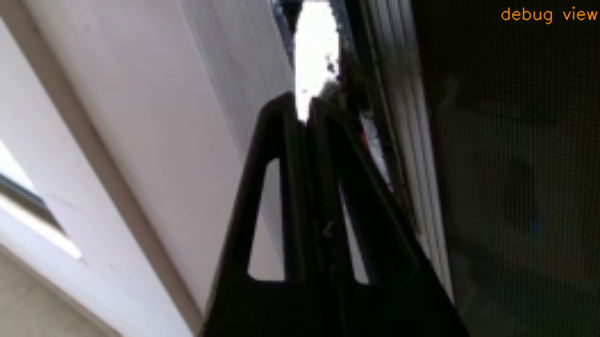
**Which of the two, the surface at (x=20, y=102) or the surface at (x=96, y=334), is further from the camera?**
the surface at (x=96, y=334)

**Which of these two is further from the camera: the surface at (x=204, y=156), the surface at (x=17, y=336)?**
the surface at (x=17, y=336)

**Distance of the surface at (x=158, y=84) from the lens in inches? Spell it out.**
twenty-four inches

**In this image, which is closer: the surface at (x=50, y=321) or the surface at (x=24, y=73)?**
the surface at (x=24, y=73)

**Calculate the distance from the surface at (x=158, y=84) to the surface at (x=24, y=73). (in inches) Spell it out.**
eleven inches

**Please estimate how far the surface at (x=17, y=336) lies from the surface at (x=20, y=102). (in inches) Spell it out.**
fifty-five inches

